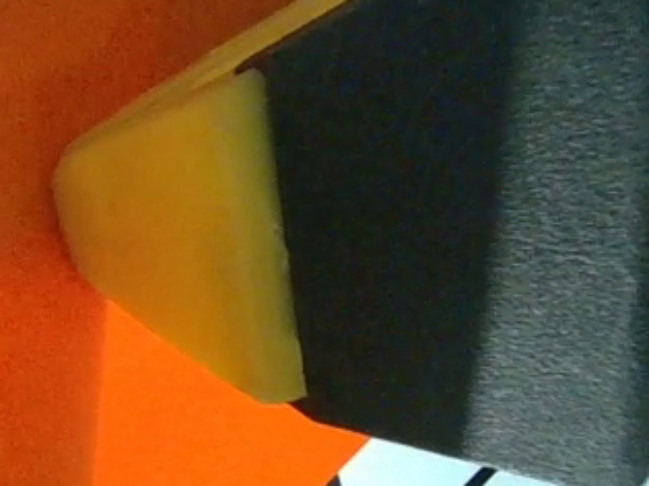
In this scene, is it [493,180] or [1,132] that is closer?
[493,180]

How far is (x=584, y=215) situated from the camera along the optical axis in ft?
0.235

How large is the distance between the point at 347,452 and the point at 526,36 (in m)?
0.089

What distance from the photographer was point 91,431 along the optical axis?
0.341ft

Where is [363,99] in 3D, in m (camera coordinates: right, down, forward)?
(0.003, -0.012, 0.070)

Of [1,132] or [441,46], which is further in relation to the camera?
[1,132]

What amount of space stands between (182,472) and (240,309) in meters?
0.047

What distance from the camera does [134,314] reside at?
0.093m

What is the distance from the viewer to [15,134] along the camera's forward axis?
0.096 metres

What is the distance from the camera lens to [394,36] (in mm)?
68

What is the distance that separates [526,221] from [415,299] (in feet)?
0.038

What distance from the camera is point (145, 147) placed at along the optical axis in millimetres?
80

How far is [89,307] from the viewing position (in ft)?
0.340

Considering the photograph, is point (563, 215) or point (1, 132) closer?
point (563, 215)

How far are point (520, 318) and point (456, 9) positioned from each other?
0.027m

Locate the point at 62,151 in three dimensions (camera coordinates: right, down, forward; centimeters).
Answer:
(-3.3, -1.2, 10.1)

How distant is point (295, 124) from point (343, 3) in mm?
11

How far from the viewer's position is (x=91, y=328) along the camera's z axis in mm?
104

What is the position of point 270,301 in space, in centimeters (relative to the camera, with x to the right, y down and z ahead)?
(-0.5, 0.6, 7.7)

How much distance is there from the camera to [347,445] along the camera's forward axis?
0.458 ft
